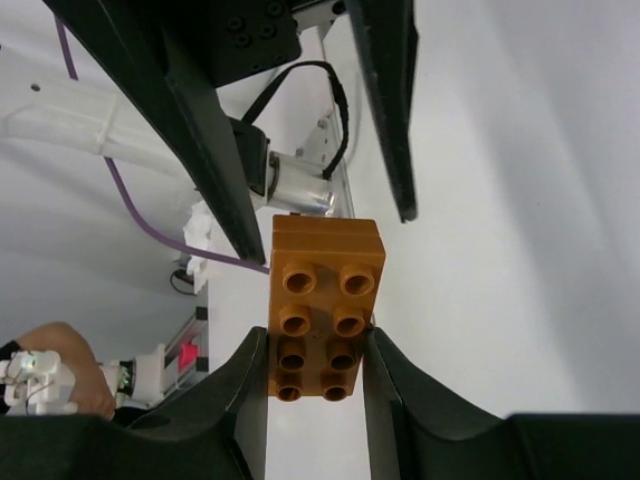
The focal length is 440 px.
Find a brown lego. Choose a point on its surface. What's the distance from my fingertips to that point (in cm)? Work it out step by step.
Where the fingertips would meet: at (318, 337), depth ~ 14.9 cm
Brown lego: at (326, 259), depth ~ 12.1 cm
Ahead = object depth - fingertip depth = 12.1 - 14.9 = -2.8 cm
Right of the fingertips ~ 0.3 cm
Down from the fingertips ~ -2.5 cm
Distance = sqrt(ahead**2 + right**2 + down**2) = sqrt((-2.8)**2 + 0.3**2 + (-2.5)**2) = 3.8 cm
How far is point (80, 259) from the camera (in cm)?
134.7
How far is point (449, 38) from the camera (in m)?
0.409
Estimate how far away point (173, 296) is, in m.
1.608
